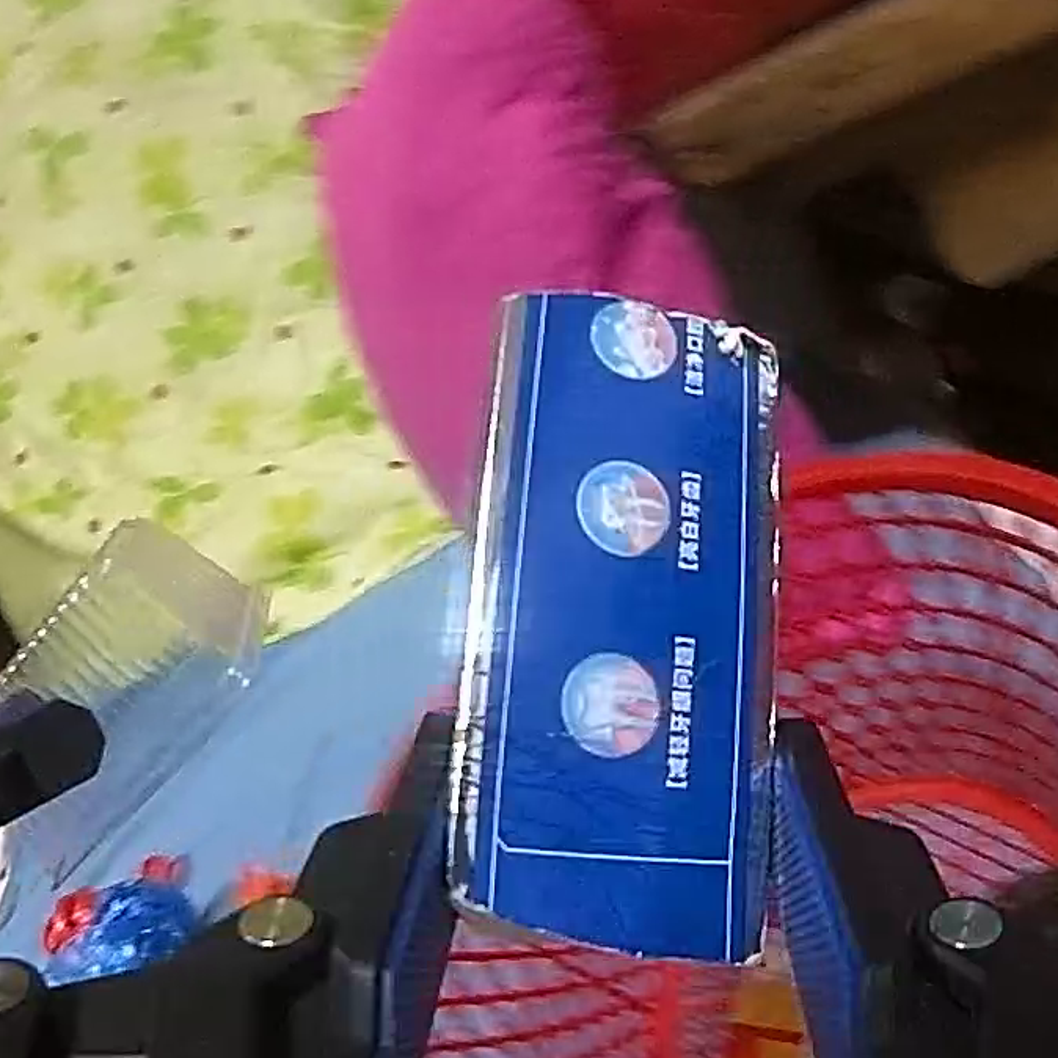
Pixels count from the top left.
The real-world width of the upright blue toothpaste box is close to 37 mm.
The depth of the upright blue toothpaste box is 113 mm.
